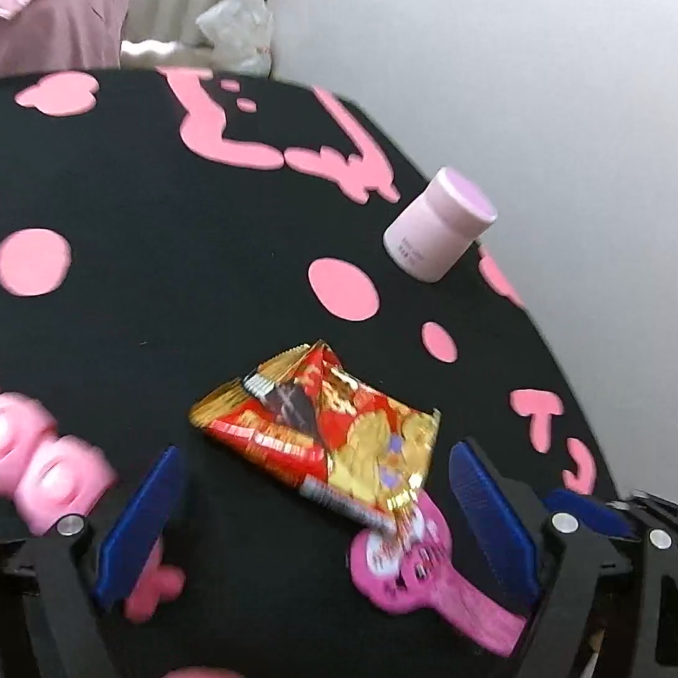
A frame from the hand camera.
Suppose the wrist-camera picture is spun 180 degrees. Of the pink toy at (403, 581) or the red snack wrapper, which ends up closer to the image's bottom?
1. the red snack wrapper
2. the pink toy
1
If a banner gradually covered the image from the bottom up, which of the red snack wrapper or the pink toy would be hidden first?
1. the pink toy
2. the red snack wrapper
1
